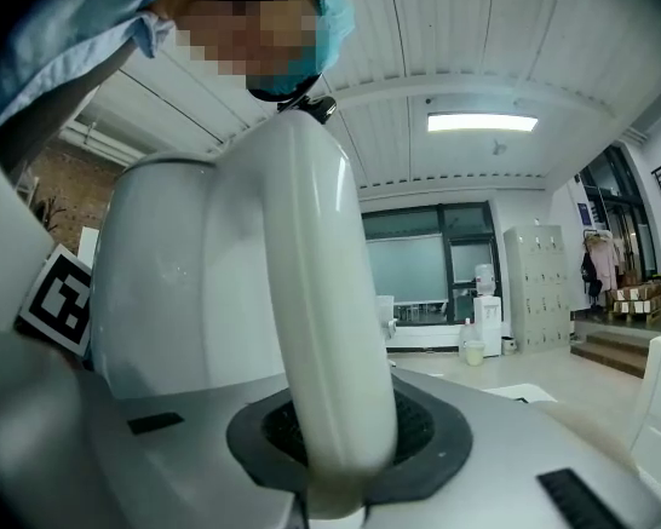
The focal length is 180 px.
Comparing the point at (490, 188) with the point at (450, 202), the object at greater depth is the point at (450, 202).
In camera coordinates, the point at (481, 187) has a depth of 243 centimeters.
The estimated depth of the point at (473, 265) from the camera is 264 centimeters.
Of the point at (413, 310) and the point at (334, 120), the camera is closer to the point at (334, 120).
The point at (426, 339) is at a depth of 256 centimeters.
